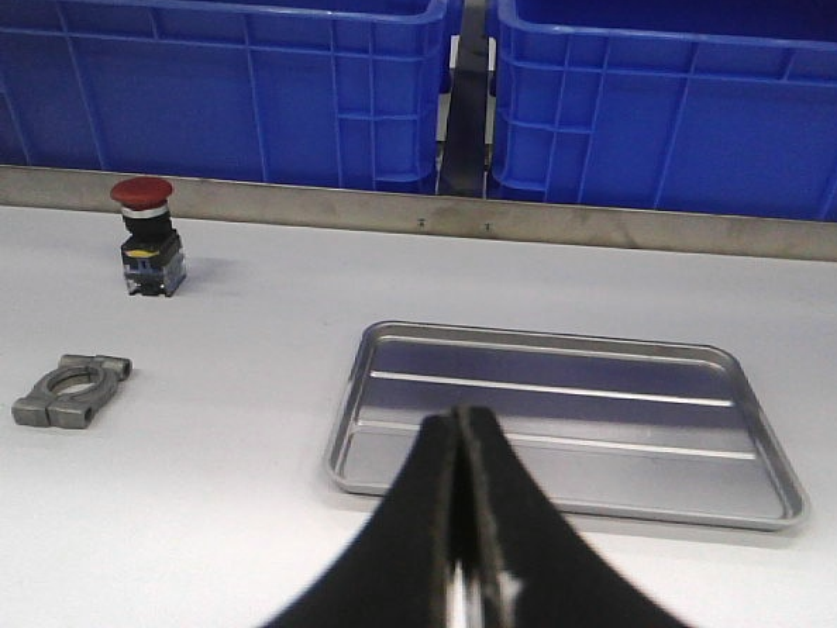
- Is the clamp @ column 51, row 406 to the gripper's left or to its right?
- Left
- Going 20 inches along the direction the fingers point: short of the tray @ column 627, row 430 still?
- Nope
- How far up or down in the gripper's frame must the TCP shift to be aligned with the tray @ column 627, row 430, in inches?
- Down by 5.5 inches
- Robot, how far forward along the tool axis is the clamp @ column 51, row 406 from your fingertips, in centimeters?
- Approximately 21.4 centimeters
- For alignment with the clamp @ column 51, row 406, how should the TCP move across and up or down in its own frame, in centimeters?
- Left by 20.4 centimeters, down by 11.7 centimeters
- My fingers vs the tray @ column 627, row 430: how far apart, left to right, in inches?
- Right by 3.8 inches
